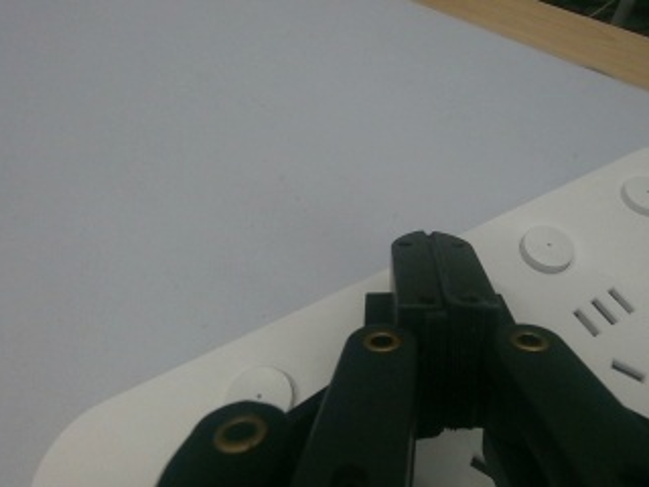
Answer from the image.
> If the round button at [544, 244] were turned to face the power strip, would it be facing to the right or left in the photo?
right
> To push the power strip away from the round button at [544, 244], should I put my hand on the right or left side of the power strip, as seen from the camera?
left
